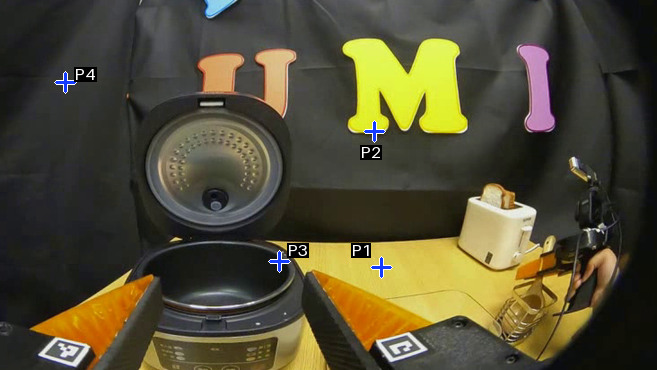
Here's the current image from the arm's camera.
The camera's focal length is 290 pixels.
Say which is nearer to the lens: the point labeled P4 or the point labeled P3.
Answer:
point labeled P3
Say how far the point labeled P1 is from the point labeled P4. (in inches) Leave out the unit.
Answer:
41.6
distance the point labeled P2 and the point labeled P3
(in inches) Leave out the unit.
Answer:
19.4
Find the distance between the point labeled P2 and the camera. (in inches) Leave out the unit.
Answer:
28.6
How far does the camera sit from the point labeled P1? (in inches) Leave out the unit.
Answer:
25.0
